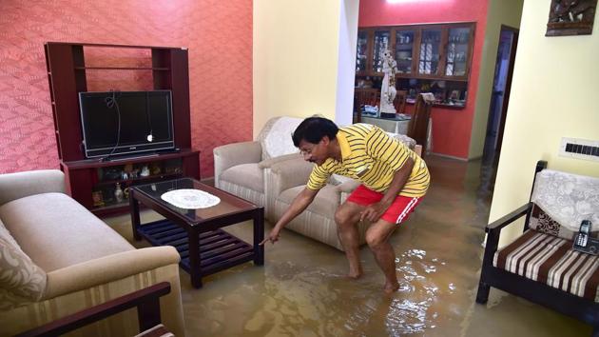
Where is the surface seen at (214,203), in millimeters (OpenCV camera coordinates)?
(-596, 243, 2762)

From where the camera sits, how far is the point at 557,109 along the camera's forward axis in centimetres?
256

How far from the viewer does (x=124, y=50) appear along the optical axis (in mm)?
3725

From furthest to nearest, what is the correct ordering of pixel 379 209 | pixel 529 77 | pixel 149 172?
pixel 149 172, pixel 529 77, pixel 379 209

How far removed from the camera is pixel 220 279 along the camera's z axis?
2.54 m

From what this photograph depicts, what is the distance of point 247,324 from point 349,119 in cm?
248

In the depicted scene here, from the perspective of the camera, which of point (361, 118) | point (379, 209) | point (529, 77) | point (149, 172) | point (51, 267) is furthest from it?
point (361, 118)

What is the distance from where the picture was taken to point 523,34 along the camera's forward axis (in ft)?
8.68

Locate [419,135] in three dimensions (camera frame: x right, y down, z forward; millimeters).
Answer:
(1545, -421, 5062)

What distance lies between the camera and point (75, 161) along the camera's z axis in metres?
3.38

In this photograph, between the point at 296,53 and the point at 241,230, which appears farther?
the point at 296,53

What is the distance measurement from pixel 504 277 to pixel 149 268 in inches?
73.7

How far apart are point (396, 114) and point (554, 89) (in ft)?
8.67

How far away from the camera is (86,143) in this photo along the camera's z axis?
336cm

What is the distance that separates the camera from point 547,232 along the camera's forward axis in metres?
2.47

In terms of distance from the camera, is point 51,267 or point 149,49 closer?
point 51,267

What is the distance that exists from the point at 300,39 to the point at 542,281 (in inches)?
121

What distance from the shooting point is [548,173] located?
2.47 m

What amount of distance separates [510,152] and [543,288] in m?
1.10

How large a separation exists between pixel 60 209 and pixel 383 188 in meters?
1.99

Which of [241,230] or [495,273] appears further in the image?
[241,230]

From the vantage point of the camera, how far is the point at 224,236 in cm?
299

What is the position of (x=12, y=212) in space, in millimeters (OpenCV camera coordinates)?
(-1754, 271, 2412)
